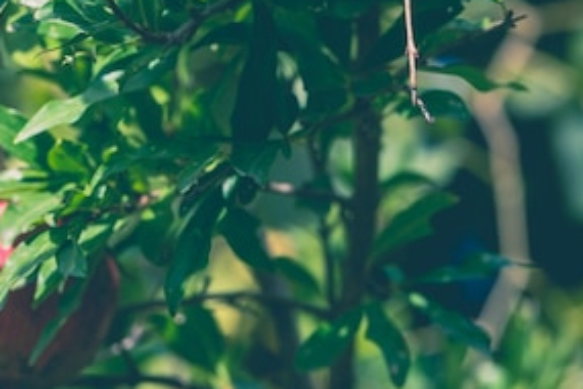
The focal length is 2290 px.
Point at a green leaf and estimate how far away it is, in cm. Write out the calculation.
Location: (256, 82)
Endpoints: (250, 140), (266, 9)
Size in the image = √((266 - 250)² + (140 - 9)²) = 132 px
Physical size ≈ 5.4 cm
Distance from the camera = focal length × physical size / size in the image = 2290 × 5.4 / 132 = 93.7 cm
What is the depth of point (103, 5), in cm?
90.4
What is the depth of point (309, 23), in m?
0.96
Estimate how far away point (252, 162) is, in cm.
89.9
